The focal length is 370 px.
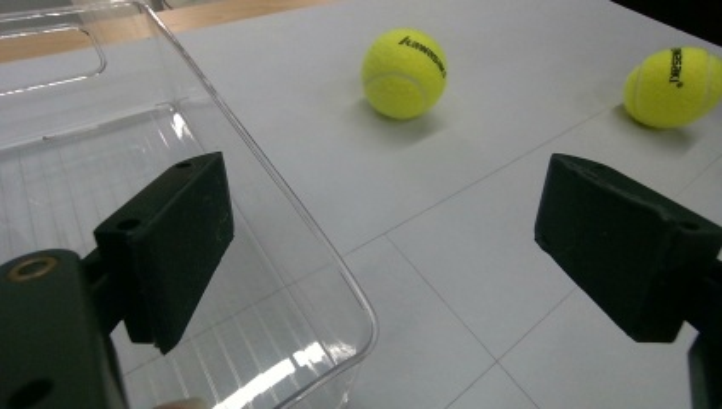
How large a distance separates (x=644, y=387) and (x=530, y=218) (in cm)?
10.6

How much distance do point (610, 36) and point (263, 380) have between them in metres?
0.55

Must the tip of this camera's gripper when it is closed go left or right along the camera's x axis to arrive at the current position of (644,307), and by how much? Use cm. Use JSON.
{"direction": "right", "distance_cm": 4.8}

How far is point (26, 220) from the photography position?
19.8 centimetres

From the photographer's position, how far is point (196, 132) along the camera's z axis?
0.850ft

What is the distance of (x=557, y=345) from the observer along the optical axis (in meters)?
0.19

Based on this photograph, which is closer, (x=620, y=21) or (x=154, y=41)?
(x=154, y=41)

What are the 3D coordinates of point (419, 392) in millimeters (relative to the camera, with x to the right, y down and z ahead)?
(27, 85, 167)

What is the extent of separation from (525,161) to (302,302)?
20.1cm

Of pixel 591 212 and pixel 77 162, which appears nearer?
pixel 591 212

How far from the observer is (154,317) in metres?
0.07

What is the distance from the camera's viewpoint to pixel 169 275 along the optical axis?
0.07 metres

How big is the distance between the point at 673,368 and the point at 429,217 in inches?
5.79

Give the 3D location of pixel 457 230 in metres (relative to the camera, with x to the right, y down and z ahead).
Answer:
(0.060, 0.016, 0.230)

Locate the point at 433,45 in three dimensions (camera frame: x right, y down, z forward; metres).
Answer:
(0.052, -0.115, 0.266)

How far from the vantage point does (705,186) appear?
0.29 metres

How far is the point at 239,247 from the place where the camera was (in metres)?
0.20

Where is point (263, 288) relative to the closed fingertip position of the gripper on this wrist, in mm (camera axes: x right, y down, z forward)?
(-55, 48, 82)

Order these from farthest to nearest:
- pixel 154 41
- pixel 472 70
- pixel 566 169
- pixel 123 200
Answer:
pixel 472 70 > pixel 154 41 > pixel 123 200 > pixel 566 169

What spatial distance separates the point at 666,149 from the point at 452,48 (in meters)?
0.22

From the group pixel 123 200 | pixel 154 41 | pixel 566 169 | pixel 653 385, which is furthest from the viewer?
pixel 154 41

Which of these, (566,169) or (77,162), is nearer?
(566,169)

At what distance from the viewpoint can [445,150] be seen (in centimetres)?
27.9

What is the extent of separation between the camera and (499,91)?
0.34 m

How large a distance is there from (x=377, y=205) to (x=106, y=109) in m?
0.20

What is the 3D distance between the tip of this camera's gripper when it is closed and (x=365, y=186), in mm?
137

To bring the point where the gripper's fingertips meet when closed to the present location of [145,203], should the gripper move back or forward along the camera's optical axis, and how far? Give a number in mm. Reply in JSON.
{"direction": "back", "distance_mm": 35}
